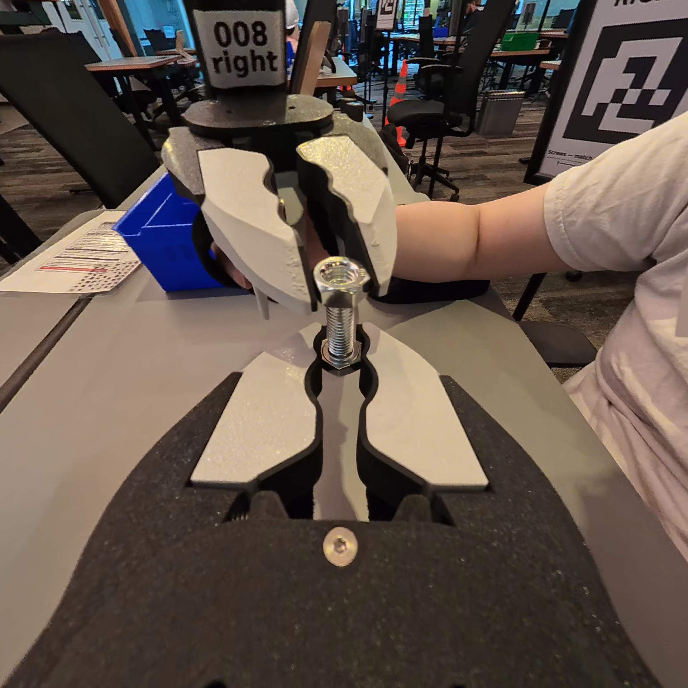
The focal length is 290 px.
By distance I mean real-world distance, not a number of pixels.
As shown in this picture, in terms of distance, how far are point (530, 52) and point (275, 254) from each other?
483.3 centimetres

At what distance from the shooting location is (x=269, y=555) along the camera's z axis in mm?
48

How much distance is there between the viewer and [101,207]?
2.401 metres

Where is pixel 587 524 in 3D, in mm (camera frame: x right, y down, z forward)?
(184, 136, 218)

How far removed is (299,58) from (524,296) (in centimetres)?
77.2

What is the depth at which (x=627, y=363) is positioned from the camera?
0.277 metres

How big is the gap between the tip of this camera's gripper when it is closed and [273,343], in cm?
22.5

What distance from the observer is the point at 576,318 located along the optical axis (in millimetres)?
1410

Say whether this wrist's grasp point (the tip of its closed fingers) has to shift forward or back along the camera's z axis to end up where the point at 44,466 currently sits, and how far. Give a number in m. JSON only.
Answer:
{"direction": "forward", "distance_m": 0.112}

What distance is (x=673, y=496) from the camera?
23.7cm

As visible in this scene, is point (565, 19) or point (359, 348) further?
point (565, 19)

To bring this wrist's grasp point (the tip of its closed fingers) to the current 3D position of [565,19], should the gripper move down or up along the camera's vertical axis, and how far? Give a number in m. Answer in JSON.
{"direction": "up", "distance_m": 4.592}

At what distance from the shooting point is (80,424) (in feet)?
0.928

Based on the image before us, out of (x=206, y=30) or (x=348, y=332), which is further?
(x=206, y=30)

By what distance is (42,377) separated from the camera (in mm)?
324

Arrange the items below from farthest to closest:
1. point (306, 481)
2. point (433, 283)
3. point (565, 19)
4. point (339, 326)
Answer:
point (565, 19), point (433, 283), point (339, 326), point (306, 481)

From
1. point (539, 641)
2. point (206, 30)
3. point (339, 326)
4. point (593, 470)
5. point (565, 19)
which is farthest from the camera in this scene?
point (565, 19)

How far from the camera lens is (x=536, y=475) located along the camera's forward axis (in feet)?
0.215

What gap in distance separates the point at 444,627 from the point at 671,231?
35.1 centimetres

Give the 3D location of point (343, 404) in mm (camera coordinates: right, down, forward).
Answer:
(0, 62, 293)

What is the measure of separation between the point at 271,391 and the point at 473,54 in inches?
97.87

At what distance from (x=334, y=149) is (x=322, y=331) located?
80 millimetres

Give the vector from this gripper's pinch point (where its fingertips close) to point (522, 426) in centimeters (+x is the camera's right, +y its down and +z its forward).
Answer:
(17.0, 8.6, 12.8)

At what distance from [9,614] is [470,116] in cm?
259.2

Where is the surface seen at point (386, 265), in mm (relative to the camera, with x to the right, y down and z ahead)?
(14, -25, 92)

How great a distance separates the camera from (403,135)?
9.311ft
